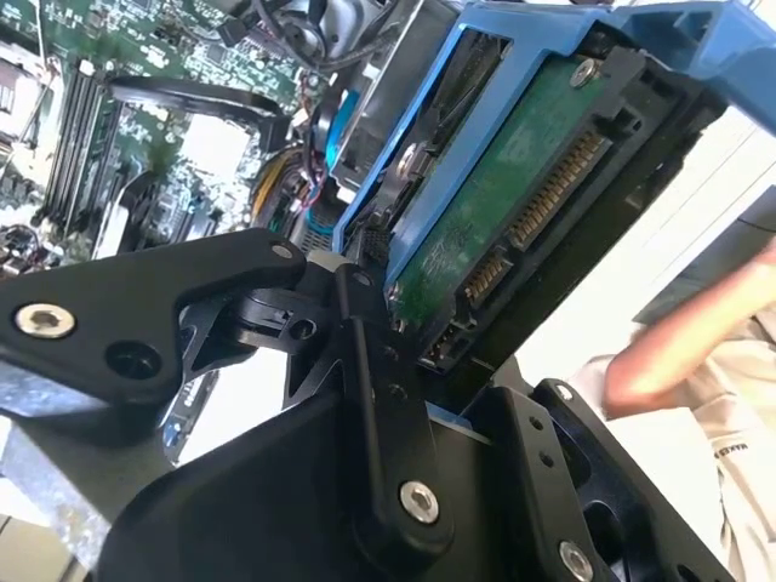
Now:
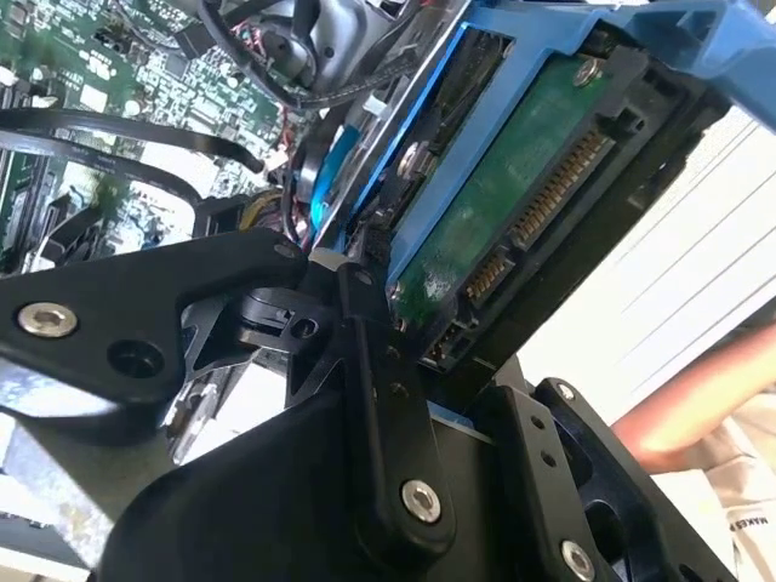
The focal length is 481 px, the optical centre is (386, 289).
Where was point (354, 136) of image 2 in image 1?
[356, 99]
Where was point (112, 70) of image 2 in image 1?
[165, 60]
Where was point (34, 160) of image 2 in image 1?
[105, 135]
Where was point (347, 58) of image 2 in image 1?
[349, 41]
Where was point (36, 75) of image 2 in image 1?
[108, 67]
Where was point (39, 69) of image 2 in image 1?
[111, 62]
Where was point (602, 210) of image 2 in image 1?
on the gripper
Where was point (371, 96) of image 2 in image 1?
[368, 63]
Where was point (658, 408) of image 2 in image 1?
[645, 354]
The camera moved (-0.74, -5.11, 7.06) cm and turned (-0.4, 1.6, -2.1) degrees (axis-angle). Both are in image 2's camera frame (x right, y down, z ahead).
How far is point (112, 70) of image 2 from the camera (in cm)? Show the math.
Same point in image 1: (165, 60)
Lens distortion: small
Corrected for the turn = (165, 60) rotated by (0.4, -1.6, 2.1) degrees = (157, 44)
Disparity in x = 157 - 112 = 45 px
Pixels from centre = 157 - 386 = -229 px
Depth = (focal length * move right - pixels from centre * move ahead) / disparity = (481 * (-0.74) - (-229) * 7.06) / 45 = (-355.94 - (-1616.74)) / 45 = 1260.8 / 45 = 28.0 cm
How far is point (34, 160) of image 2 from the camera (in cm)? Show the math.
Same point in image 1: (105, 135)
Lens distortion: small
Corrected for the turn = (105, 135) rotated by (0.4, -1.6, 2.1) degrees = (92, 118)
Disparity in x = 92 - 34 = 58 px
Pixels from centre = 92 - 386 = -294 px
Depth = (focal length * move right - pixels from centre * move ahead) / disparity = (481 * (-0.74) - (-294) * 7.06) / 58 = (-355.94 - (-2075.64)) / 58 = 1719.7 / 58 = 29.7 cm
